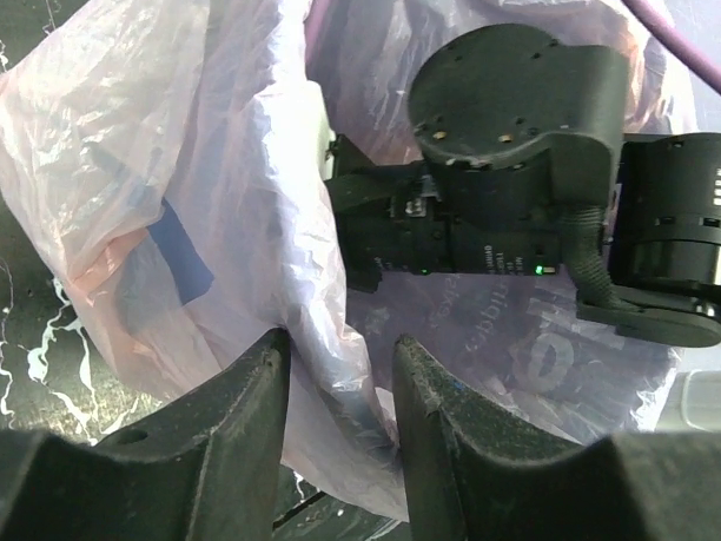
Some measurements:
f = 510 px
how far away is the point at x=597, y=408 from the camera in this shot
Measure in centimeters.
24 centimeters

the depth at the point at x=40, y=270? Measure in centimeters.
31 centimeters

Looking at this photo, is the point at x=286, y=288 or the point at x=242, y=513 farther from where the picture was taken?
the point at x=286, y=288

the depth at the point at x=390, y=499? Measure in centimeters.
15 centimeters

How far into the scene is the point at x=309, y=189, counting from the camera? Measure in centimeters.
12 centimeters

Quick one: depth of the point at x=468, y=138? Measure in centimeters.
16 centimeters

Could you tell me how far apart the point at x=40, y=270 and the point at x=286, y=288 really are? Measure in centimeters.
27 centimeters

